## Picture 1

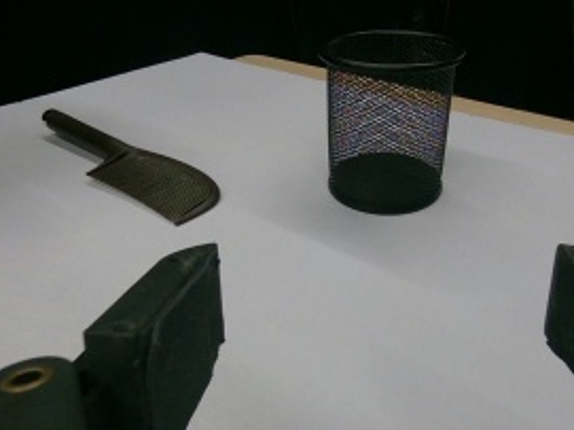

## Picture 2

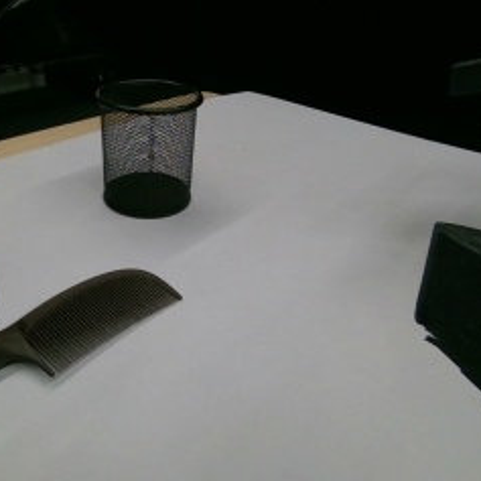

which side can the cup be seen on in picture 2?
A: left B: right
A
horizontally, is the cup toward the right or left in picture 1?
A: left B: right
B
